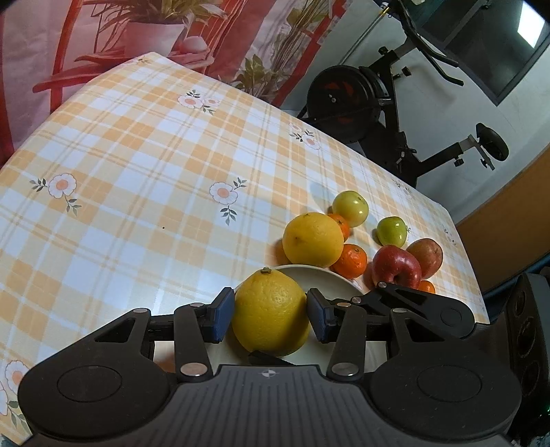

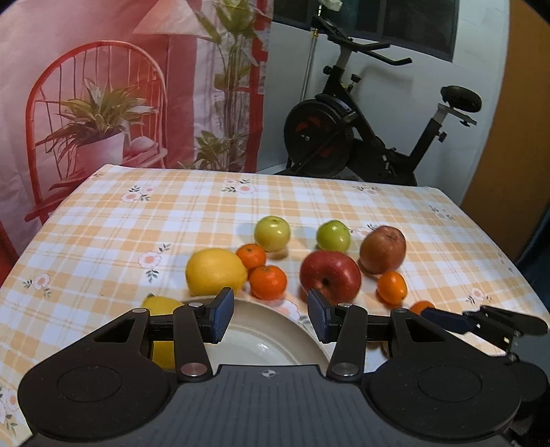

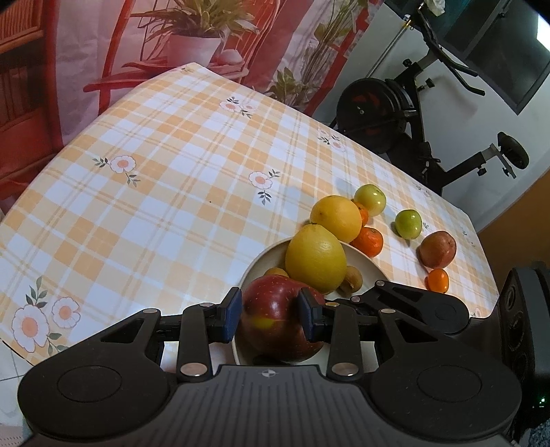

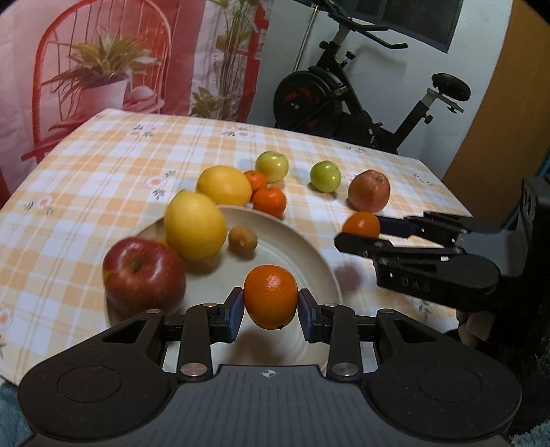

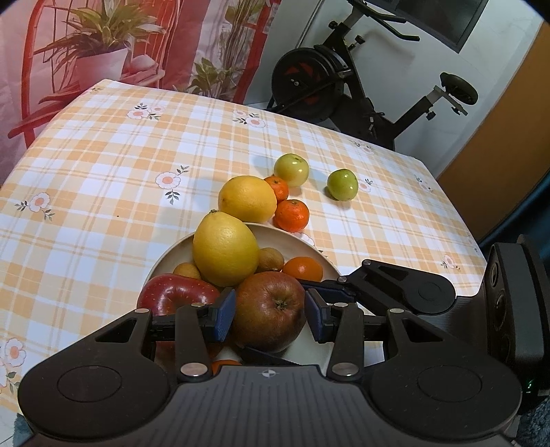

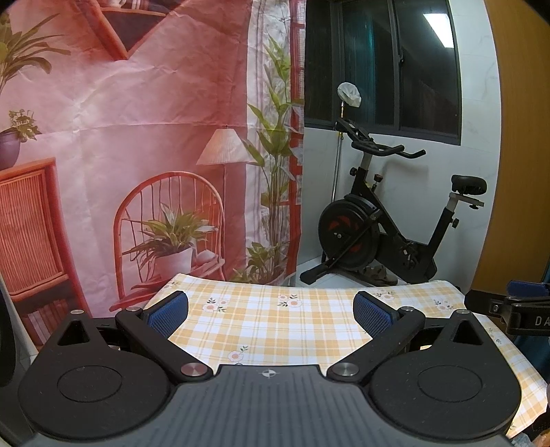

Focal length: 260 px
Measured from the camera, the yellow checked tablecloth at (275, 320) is fifty-eight centimetres away.
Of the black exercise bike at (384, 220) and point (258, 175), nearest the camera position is point (258, 175).
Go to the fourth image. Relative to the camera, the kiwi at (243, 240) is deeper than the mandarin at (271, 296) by ten centimetres.
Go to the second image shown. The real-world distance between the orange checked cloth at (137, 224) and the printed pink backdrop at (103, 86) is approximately thirty-nine centimetres.
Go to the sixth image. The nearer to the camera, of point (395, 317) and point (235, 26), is point (395, 317).
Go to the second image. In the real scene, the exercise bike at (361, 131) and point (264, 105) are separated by sixty centimetres, point to point.
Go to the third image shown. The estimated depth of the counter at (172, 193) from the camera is twenty-five centimetres.
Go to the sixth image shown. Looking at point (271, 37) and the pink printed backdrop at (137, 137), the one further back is point (271, 37).
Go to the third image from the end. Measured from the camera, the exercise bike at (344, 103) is one hundred twenty-eight centimetres away.
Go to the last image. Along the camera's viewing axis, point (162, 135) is sixty-three centimetres out.
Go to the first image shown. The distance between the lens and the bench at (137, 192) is twenty-two centimetres.
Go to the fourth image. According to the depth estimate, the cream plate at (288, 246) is twenty-six centimetres from the camera.
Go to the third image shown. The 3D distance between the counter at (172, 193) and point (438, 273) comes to thirty-seven centimetres.
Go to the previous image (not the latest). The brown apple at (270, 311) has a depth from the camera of sixteen centimetres.
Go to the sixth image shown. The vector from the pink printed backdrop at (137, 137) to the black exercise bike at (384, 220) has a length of one hundred thirty-two centimetres.
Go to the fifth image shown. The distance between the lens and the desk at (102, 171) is twenty-six centimetres.
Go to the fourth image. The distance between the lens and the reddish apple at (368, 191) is thirty-four centimetres.
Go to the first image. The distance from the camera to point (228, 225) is twenty-five centimetres.
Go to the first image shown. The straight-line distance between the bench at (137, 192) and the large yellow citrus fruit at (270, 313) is seventeen centimetres.
